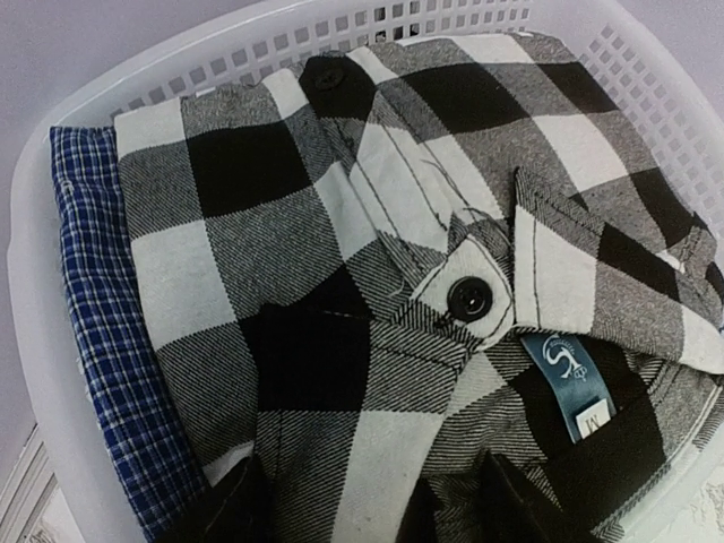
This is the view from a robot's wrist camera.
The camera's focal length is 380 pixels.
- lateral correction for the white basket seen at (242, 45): left
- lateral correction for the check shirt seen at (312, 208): left
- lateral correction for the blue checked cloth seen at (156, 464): left
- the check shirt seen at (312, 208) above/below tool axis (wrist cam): 5.8 cm up
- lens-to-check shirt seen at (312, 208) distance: 11.9 cm
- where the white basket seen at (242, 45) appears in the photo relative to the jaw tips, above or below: above
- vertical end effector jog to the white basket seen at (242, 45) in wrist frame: 12.2 cm up
